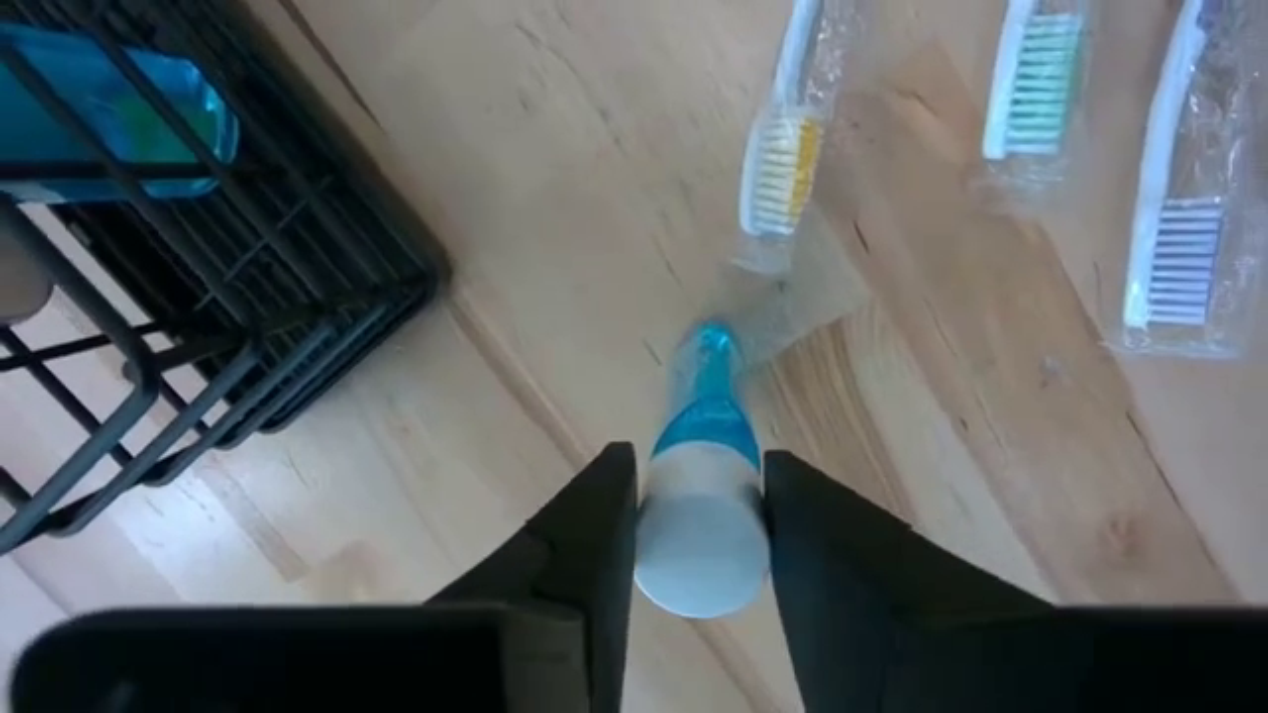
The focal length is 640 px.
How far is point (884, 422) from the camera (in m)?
0.180
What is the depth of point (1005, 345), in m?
0.169
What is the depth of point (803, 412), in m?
0.182
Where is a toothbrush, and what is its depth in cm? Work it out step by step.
Location: (1037, 58)
Edges: (993, 76), (1073, 90)
Size in the image = √((1073 - 993)² + (90 - 76)²) = 81 px
Actual size ≈ 1.7 cm
Distance from the camera = focal length × actual size / size in the image = 640 × 1.7 / 81 = 13.4 cm
